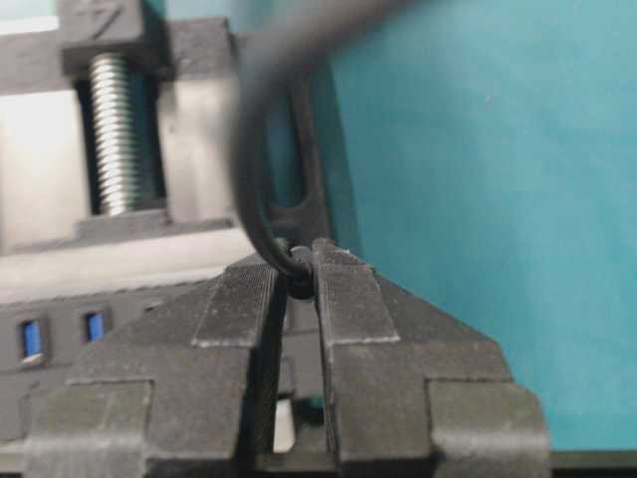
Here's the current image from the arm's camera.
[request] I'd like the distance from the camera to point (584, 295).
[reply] 30.1 cm.
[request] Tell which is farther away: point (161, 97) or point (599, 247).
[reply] Point (599, 247).
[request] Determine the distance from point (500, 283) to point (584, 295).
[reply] 4.1 cm.
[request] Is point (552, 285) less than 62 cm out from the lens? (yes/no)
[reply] Yes.
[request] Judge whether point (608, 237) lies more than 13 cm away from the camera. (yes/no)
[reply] Yes.
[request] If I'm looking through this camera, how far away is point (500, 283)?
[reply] 29.7 cm.
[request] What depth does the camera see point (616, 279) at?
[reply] 30.3 cm.
